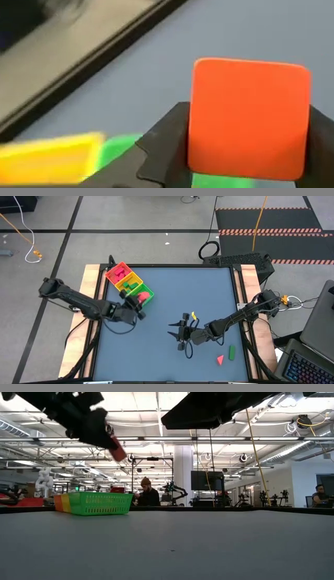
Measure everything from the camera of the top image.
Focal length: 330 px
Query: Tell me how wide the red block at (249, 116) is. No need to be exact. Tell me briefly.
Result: 3 centimetres or so.
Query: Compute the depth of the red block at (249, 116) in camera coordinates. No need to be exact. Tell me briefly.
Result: Depth: 8 centimetres.
